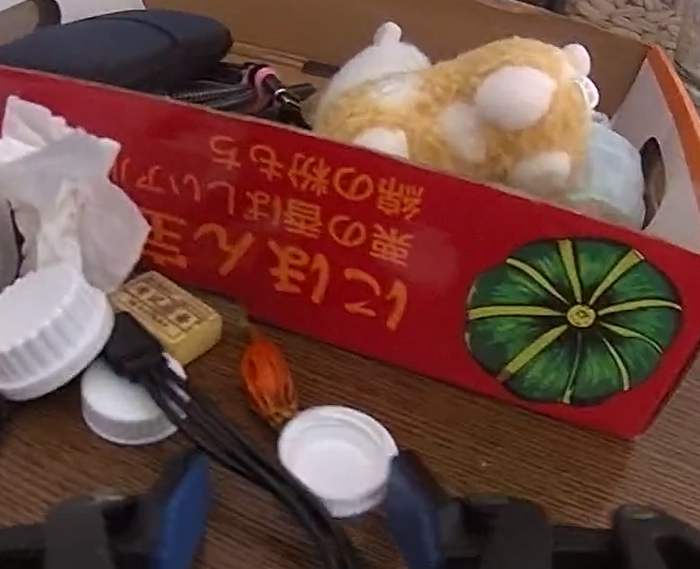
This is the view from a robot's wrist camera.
Give me the range from the camera to pixel (576, 482). Give it in m. Tell me briefly. Looks like 0.190 metres.
What's the 3D distance pixel (647, 132) to pixel (569, 245)? Give it in m. Answer in a sentence. That's roughly 0.163 metres.
depth from camera for pixel (13, 548)
Give it in m. Answer in a sentence. Its depth is about 0.083 metres.
